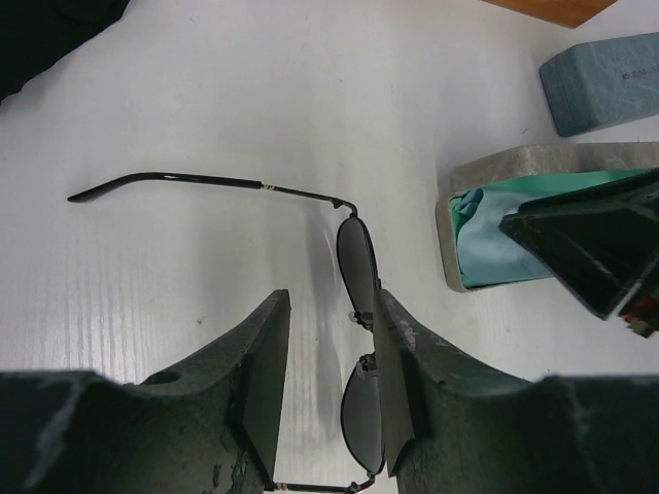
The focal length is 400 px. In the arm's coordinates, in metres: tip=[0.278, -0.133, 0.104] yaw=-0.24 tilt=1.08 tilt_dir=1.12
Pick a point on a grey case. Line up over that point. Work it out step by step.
Grey case: pixel (600, 84)
Spot straight below the gripper: (274, 302)
Offset right in the picture ≈ 0.245 m
Offset up in the picture ≈ 0.167 m
Picture right, in the arm's axes = (cos(yaw), sin(yaw)) = (cos(-0.24), sin(-0.24)) = (0.971, -0.238)
Picture up, in the arm's axes = (-sin(yaw), cos(yaw)) = (0.238, 0.971)
Move = offset right · picture right + offset up · picture up = 0.245 · (0.971, -0.238) + 0.167 · (0.238, 0.971) = (0.278, 0.104) m
Goal = tip + move = (0.278, -0.133) + (0.278, 0.104) = (0.556, -0.029) m
Length of the move = √(0.278² + 0.104²) = 0.297 m
Lined up before moving (within 0.02 m)? 0.297 ≥ 0.02, so no
